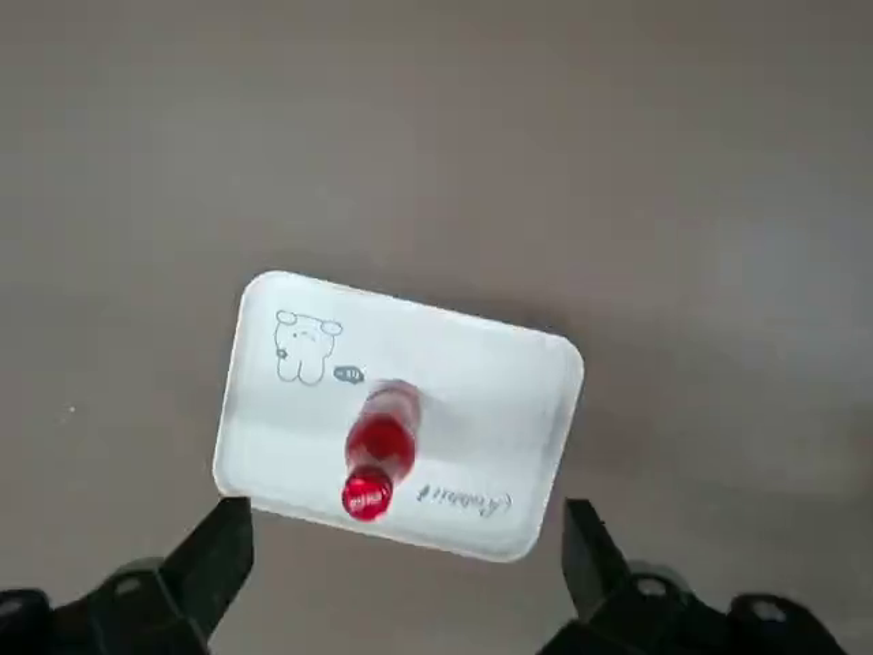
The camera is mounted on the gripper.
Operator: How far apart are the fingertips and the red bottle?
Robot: Approx. 0.192 m.
